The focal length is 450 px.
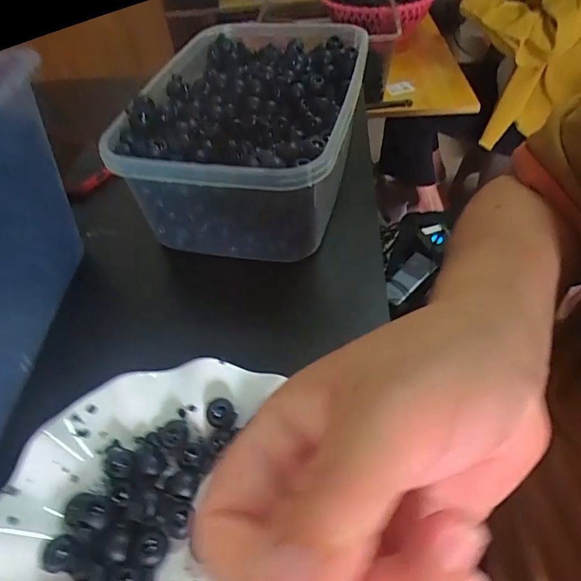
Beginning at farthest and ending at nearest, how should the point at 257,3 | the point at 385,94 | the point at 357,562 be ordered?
the point at 257,3
the point at 385,94
the point at 357,562

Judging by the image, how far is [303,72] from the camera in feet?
1.251

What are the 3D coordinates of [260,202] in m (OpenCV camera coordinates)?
(-0.019, -0.057, 0.291)

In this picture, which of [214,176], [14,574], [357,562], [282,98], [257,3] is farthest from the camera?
[257,3]

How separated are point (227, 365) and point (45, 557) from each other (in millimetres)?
122

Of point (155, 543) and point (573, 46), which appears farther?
point (573, 46)

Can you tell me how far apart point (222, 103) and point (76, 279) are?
18.8cm

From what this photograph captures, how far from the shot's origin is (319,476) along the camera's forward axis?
10.5cm

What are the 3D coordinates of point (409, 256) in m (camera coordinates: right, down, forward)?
(0.227, -0.065, 0.858)

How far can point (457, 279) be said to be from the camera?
7.60 inches

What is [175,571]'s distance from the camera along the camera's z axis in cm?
21.3

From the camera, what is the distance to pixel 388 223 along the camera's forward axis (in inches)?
54.40

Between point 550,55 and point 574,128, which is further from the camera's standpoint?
point 550,55

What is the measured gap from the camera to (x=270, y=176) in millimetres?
270

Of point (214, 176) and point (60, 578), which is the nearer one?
point (60, 578)

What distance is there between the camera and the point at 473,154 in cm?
137.5

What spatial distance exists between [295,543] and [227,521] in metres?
0.027

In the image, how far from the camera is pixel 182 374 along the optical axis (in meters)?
0.262

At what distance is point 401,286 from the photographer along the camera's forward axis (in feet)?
2.629

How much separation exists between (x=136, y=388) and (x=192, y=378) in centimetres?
3.3

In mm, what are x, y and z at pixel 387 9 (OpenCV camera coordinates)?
(242, -700, 1122)

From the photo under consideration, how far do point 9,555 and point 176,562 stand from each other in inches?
2.96

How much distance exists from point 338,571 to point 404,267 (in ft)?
2.570
